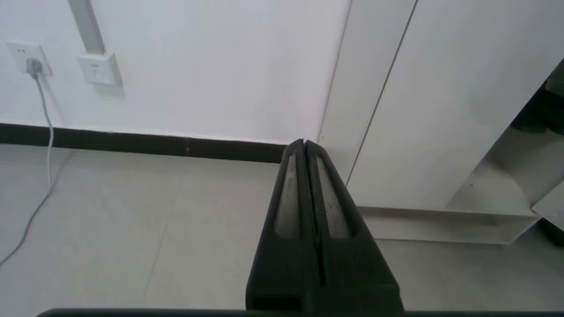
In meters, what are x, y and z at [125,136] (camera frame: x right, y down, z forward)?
(-0.473, -0.078, 0.879)

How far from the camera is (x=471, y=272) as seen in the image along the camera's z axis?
810 millimetres

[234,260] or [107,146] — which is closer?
[234,260]

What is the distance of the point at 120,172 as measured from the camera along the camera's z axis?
873 mm

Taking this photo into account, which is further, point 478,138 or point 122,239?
point 122,239

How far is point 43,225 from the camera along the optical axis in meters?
0.730

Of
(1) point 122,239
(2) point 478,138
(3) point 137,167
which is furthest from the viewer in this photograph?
(3) point 137,167

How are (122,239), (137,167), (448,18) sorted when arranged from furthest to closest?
(137,167) > (122,239) > (448,18)

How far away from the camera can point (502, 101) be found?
0.527 m

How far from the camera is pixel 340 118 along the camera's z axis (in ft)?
2.307

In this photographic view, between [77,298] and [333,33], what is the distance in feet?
2.794

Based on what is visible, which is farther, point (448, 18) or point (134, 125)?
point (134, 125)

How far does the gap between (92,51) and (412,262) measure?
39.77 inches

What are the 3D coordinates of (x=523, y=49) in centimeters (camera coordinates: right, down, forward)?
(39.6, -18.2, 46.4)

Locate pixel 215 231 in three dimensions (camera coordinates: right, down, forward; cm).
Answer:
(-17.6, 18.8, 78.2)

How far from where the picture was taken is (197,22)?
0.694 meters

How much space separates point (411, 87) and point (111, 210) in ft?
2.588

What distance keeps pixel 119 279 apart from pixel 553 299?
3.731 feet

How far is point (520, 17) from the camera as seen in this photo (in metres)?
0.429

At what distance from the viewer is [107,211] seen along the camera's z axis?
779 millimetres

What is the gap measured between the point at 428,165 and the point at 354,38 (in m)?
0.318

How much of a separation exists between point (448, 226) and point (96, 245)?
98.5 cm

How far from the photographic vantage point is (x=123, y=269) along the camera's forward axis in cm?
67.9
